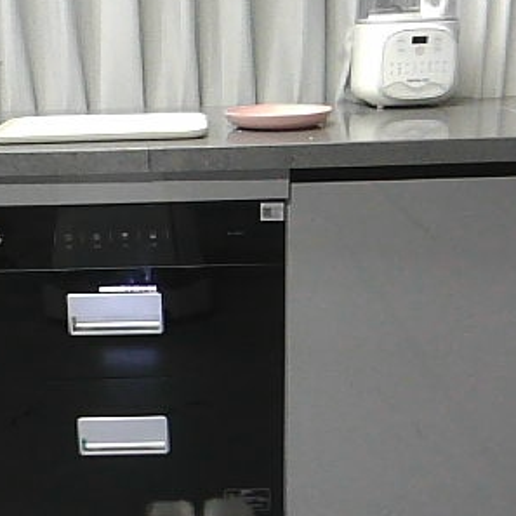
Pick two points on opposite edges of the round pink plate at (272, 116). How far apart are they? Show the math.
Physical span ≈ 17.4 cm
Opposite edges: (226, 116), (325, 116)
Apparent span = 325 - 226 = 99 px
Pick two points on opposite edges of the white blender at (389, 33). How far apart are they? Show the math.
Physical span ≈ 20.3 cm
Opposite edges: (353, 33), (456, 33)
Apparent span = 456 - 353 = 103 px
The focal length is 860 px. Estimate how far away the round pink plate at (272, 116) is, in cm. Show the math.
Depth = focal length * physical span / apparent span = 860 * 17.4 / 99 = 151.2 cm
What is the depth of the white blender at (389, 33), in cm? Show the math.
Depth = focal length * physical span / apparent span = 860 * 20.3 / 103 = 169.5 cm
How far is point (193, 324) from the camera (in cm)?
149.7
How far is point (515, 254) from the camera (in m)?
1.433
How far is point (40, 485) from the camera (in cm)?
162.8
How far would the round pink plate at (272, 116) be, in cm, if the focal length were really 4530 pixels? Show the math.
Depth = focal length * physical span / apparent span = 4530 * 17.4 / 99 = 796.2 cm
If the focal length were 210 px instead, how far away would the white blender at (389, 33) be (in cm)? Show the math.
Depth = focal length * physical span / apparent span = 210 * 20.3 / 103 = 41.4 cm
